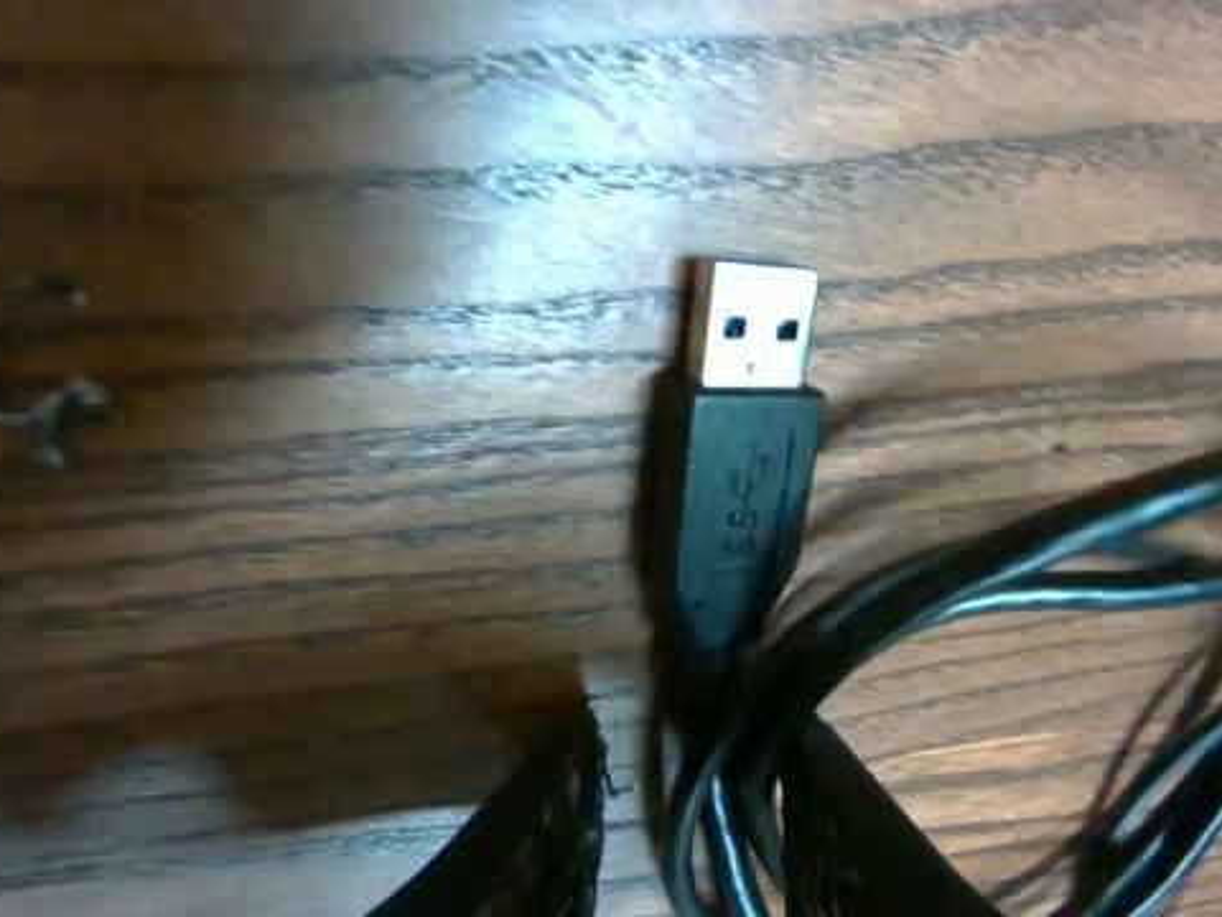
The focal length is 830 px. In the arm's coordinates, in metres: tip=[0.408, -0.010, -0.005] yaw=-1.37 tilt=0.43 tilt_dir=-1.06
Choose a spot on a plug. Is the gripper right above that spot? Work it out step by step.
Plug: at (747, 383)
Where the gripper would land: (678, 735)
Error right in the image ≈ 0.008 m
Error up in the image ≈ 0.042 m
Image right, in the arm's axes = (cos(yaw), sin(yaw)) = (cos(-1.37), sin(-1.37)) = (0.199, -0.980)
Image up, in the arm's axes = (-sin(yaw), cos(yaw)) = (0.980, 0.199)
Move = error right · image right + error up · image up = 0.008 · (0.199, -0.980) + 0.042 · (0.980, 0.199) = (0.043, 0.001) m
New position = tip + move = (0.408, -0.010) + (0.043, 0.001) = (0.451, -0.009) m
Length of the move = √(0.043² + 0.001²) = 0.043 m
Lined up (within 0.02 m)? 0.043 ≥ 0.02, so no
